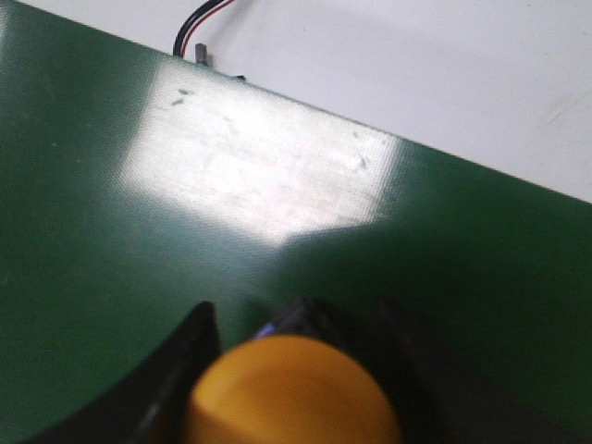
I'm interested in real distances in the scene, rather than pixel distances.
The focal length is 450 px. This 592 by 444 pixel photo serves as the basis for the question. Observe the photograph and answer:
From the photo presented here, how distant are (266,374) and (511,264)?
0.102 metres

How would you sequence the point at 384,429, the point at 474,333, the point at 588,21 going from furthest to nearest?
the point at 588,21
the point at 474,333
the point at 384,429

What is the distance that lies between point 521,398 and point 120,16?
0.249m

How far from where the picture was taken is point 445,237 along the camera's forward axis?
0.149 metres

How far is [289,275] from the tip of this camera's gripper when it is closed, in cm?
3.8

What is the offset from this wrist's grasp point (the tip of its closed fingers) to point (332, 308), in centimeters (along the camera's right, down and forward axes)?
(1.0, 0.0, 3.3)

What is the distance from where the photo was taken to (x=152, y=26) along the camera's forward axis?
24.0cm

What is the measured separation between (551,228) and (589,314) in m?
0.029

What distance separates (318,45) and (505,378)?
0.173m

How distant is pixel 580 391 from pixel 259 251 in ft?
0.356

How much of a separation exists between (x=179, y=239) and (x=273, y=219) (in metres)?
0.033

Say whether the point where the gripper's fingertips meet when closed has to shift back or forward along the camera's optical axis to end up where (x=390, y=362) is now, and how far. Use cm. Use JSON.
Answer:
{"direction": "back", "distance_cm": 3.3}

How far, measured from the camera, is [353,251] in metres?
0.151

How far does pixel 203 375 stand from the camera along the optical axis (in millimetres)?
84

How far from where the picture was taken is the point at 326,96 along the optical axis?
0.757 ft

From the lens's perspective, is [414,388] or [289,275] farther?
[289,275]

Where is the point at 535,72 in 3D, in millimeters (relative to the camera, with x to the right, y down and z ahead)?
(118, -67, 223)

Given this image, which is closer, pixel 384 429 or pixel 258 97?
pixel 384 429

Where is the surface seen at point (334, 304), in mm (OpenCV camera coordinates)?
(14, 31, 150)

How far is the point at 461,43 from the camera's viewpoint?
0.228m

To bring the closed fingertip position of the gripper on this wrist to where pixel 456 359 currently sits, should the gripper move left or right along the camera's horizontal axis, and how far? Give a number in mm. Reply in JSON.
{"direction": "right", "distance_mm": 27}

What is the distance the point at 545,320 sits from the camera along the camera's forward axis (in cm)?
14.3

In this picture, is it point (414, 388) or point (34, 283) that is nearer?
point (414, 388)

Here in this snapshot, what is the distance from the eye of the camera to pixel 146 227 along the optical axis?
159mm

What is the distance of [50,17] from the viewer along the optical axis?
17.0 cm

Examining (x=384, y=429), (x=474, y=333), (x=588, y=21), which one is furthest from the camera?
(x=588, y=21)

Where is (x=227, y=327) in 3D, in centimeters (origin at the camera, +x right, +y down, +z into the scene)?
(-1.4, 2.5, 9.7)
